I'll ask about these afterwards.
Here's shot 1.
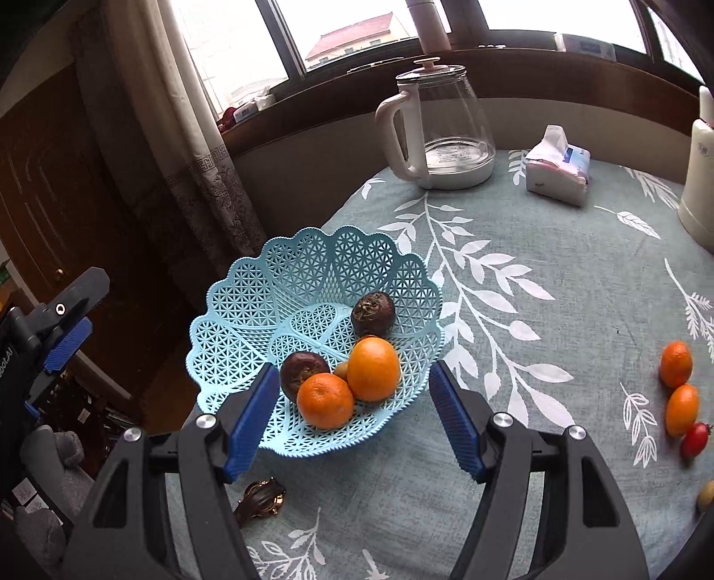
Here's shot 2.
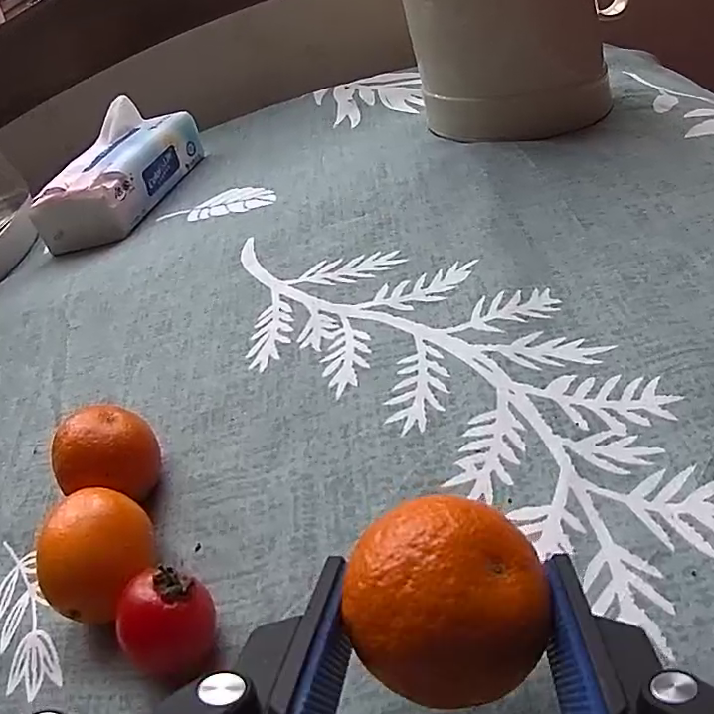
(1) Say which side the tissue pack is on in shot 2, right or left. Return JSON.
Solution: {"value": "left"}
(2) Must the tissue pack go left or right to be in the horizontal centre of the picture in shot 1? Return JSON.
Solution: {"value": "left"}
